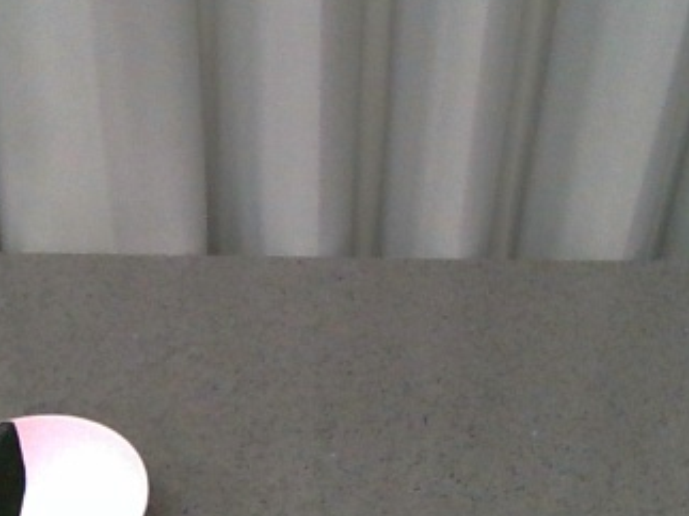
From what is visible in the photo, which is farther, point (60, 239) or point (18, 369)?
point (60, 239)

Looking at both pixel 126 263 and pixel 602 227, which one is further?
pixel 602 227

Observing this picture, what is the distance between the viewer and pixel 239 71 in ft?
2.131

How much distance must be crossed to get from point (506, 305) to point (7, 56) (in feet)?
1.378

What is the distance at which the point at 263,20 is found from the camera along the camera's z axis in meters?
0.614

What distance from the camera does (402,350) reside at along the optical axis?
60.1 centimetres

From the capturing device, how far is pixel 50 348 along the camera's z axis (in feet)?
1.913

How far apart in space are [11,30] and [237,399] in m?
0.318

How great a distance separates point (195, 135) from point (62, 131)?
102 millimetres

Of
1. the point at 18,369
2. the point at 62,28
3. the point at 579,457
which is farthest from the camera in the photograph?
the point at 62,28

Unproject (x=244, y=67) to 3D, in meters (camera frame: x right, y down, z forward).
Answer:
(-0.077, -0.146, 0.646)

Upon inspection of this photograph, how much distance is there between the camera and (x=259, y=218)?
0.714 meters

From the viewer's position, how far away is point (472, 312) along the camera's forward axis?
0.649 m

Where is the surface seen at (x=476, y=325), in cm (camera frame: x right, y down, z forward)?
(9.6, 4.9, 63.2)

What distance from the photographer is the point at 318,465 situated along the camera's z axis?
0.500m

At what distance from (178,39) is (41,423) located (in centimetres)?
30.0

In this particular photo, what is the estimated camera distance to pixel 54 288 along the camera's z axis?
645 mm

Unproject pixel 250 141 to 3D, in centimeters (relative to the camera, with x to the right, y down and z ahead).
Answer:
(-7.6, -9.3, 67.8)

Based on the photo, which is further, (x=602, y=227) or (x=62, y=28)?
(x=602, y=227)

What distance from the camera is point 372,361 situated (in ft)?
1.933

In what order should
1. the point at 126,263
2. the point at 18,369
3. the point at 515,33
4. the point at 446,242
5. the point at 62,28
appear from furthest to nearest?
the point at 446,242 → the point at 126,263 → the point at 515,33 → the point at 62,28 → the point at 18,369

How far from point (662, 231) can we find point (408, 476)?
0.393 meters

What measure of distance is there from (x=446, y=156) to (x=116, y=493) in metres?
0.380
